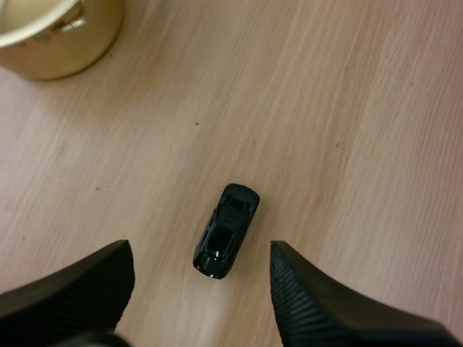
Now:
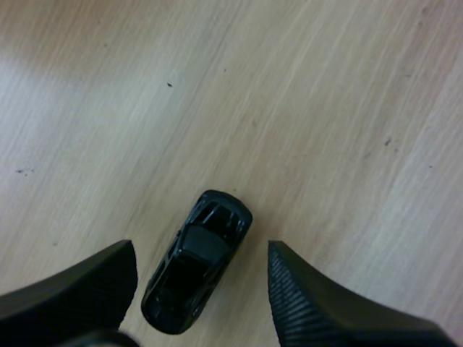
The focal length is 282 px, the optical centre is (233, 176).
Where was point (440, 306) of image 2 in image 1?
[387, 243]
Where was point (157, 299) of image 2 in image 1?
[205, 254]
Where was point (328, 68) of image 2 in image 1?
[295, 105]
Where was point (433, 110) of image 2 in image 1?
[361, 123]
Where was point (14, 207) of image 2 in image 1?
[94, 213]
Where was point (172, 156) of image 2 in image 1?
[203, 167]
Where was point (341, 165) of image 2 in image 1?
[311, 162]
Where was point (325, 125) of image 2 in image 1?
[298, 138]
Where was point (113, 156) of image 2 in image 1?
[163, 172]
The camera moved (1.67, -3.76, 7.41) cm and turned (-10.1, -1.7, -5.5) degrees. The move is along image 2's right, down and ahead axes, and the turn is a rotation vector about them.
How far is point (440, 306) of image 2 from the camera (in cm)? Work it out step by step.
Same point in image 1: (387, 243)
Lens distortion: small
Corrected for the turn = (387, 243) rotated by (10.1, 1.7, 5.5) degrees = (388, 207)
Disparity in y = 207 − 306 = -99 px
Pixels from centre = 207 − 176 = 31 px
Depth = (focal length × move down − pixels from centre × move ahead) ÷ disparity = (282 × (-3.76) − 31 × 7.41) ÷ (-99) = (-1060.32 − 229.71) ÷ (-99) = -1290.03 ÷ (-99) = 13.0 cm
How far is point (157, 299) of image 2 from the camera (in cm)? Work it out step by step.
Same point in image 1: (205, 254)
Lens distortion: small
Corrected for the turn = (205, 254) rotated by (10.1, 1.7, 5.5) degrees = (209, 200)
Disparity in y = 200 − 299 = -99 px
Pixels from centre = 200 − 176 = 24 px
Depth = (focal length × move down − pixels from centre × move ahead) ÷ disparity = (282 × (-3.76) − 24 × 7.41) ÷ (-99) = (-1060.32 − 177.84) ÷ (-99) = -1238.16 ÷ (-99) = 12.5 cm
